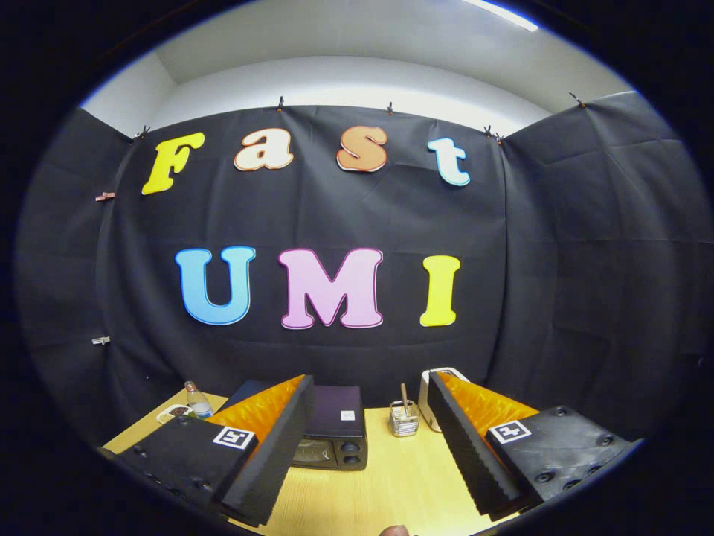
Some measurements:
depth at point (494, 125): 116 centimeters
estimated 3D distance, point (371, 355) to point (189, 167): 121 centimeters
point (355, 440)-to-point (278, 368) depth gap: 45 centimeters
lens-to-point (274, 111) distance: 90 centimeters
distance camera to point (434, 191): 100 centimeters
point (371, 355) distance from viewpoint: 86 centimeters
